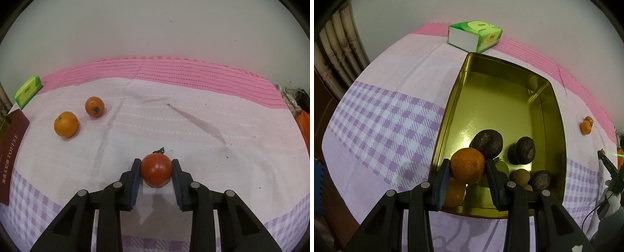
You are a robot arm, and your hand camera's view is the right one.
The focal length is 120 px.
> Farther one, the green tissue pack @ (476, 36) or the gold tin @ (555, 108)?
the green tissue pack
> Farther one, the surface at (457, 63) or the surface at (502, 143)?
the surface at (457, 63)
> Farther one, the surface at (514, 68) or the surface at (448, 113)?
the surface at (514, 68)
